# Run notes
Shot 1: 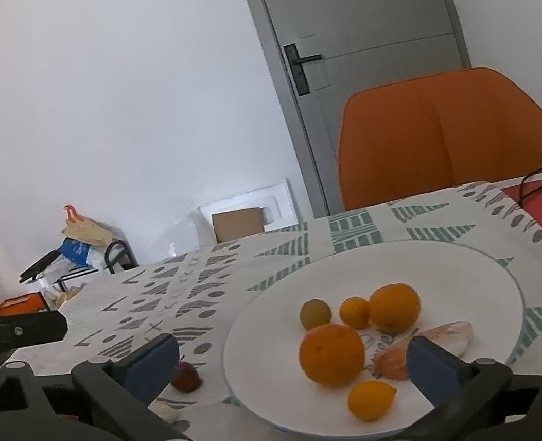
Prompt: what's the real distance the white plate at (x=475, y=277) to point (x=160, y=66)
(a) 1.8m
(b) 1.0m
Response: a

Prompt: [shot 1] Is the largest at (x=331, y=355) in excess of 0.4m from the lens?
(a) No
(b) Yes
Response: a

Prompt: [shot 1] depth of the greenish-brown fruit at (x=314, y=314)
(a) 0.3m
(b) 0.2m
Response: a

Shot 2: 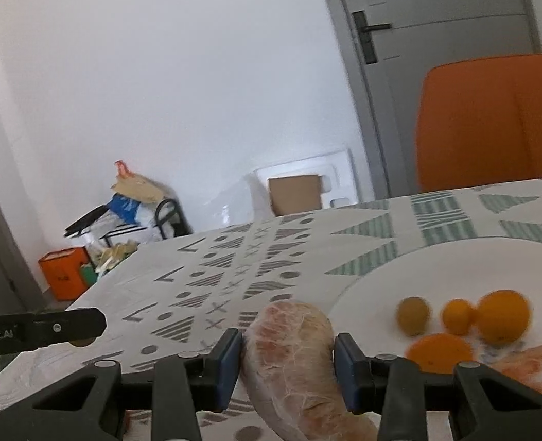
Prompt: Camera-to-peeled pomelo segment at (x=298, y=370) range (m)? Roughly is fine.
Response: 0.1m

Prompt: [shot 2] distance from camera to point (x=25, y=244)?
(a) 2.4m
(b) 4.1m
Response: a

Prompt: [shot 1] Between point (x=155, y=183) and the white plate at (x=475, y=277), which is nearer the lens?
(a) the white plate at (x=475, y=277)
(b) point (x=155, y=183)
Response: a

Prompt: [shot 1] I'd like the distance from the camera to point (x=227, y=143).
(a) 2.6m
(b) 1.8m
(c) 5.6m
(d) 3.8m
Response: b

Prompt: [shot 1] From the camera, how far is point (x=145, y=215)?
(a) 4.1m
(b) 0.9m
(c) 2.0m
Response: c

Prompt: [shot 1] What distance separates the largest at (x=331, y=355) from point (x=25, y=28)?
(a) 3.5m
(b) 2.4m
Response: b

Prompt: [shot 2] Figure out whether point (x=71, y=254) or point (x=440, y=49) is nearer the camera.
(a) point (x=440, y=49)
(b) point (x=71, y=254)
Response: a

